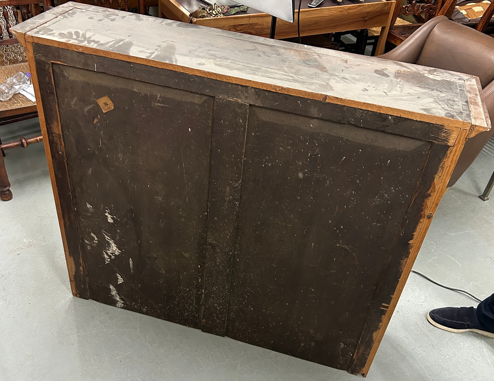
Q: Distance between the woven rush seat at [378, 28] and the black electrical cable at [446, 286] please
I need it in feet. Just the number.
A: 6.5
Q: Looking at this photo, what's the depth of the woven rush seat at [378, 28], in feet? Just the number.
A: 13.7
